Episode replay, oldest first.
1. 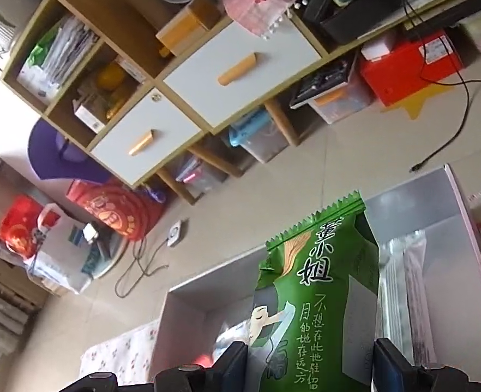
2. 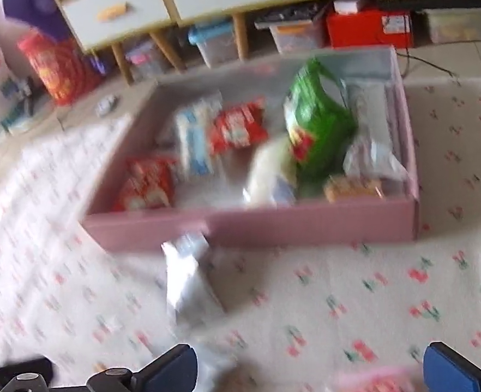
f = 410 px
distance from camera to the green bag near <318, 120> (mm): 281
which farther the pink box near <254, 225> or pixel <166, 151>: pixel <166, 151>
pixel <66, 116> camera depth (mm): 1431
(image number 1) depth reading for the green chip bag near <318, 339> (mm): 111
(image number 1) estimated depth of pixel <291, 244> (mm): 142
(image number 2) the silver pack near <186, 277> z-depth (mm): 267
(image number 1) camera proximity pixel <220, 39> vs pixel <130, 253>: pixel <220, 39>
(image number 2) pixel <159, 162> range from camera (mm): 348
